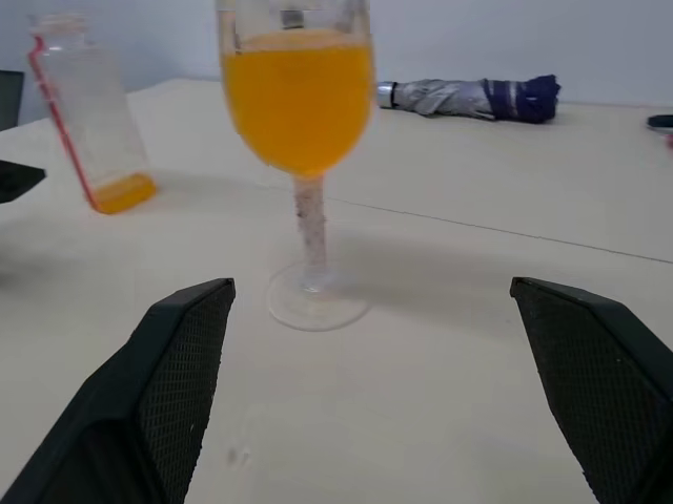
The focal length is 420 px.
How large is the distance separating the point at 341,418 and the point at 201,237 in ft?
0.651

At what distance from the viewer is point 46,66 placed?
314mm

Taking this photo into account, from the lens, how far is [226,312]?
0.097m

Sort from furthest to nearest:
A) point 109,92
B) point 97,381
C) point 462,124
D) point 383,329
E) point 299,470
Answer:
point 462,124 → point 109,92 → point 383,329 → point 299,470 → point 97,381

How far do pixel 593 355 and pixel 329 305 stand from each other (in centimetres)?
18.6

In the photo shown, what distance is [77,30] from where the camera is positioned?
0.326 meters

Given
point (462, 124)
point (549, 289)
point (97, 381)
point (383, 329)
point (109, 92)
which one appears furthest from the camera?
point (462, 124)

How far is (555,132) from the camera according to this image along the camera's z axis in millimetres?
482

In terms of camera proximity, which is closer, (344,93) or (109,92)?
(344,93)

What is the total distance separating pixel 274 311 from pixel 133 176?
0.230 meters

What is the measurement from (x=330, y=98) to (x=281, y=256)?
5.55 inches

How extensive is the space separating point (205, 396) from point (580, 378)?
0.071 meters

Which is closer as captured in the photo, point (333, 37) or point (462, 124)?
point (333, 37)

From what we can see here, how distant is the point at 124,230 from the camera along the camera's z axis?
1.130ft

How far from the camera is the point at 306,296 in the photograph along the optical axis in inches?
10.19

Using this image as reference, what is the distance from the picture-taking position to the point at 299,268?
284 millimetres

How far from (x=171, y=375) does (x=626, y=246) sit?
31.7 cm

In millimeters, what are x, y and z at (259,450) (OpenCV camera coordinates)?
(-31, 84, 172)

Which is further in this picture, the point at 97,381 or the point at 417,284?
the point at 417,284

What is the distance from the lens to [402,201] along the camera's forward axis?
1.178 ft

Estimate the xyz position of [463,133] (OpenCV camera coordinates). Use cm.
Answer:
(15.6, -14.1, 49.5)

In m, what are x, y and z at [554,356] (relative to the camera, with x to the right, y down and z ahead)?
(0.046, 0.022, 0.085)

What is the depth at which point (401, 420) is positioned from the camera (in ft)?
0.594
